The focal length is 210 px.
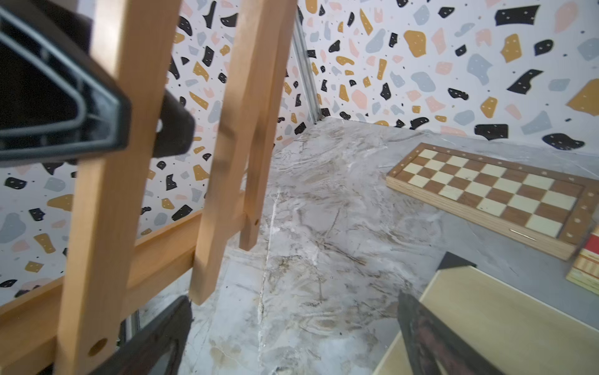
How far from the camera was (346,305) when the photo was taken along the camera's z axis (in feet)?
0.938

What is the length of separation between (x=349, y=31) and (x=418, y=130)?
1.023 feet

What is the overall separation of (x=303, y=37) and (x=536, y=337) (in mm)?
791

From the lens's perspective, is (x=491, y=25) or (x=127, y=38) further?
(x=491, y=25)

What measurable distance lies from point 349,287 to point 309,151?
0.404m

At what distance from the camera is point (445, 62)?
447 millimetres

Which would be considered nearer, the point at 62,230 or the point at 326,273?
the point at 326,273

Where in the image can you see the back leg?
(259, 129)

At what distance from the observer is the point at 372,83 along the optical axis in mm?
598

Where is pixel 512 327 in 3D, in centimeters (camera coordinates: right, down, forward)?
(23.2, 14.0, 22.3)

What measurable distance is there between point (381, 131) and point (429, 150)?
18.7 centimetres

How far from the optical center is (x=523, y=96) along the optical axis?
1.270 ft

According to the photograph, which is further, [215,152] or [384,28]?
[384,28]

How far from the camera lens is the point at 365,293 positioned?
0.950 ft

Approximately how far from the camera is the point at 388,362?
0.749ft

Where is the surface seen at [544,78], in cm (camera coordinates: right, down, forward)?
(42.6, -17.1, 35.7)

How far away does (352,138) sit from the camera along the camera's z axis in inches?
23.91

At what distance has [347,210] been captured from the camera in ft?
1.354
